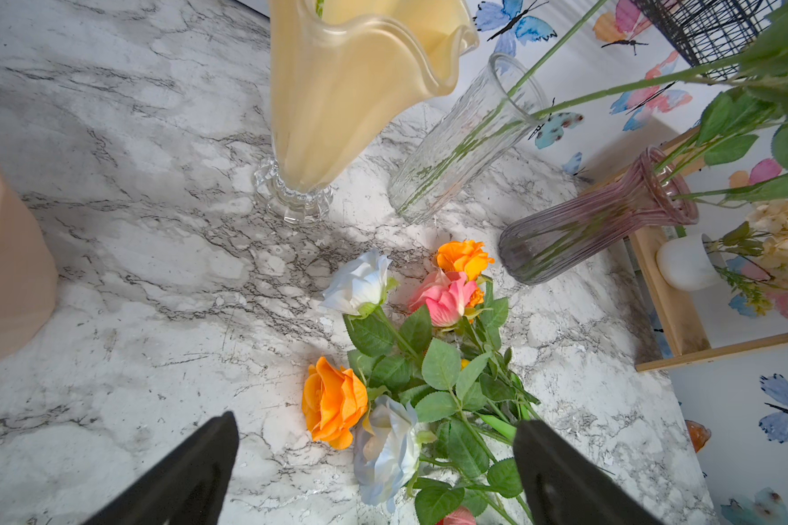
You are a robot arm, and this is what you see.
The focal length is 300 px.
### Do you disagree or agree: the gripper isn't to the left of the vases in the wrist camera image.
Disagree

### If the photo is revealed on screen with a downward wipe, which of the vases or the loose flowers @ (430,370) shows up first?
The vases

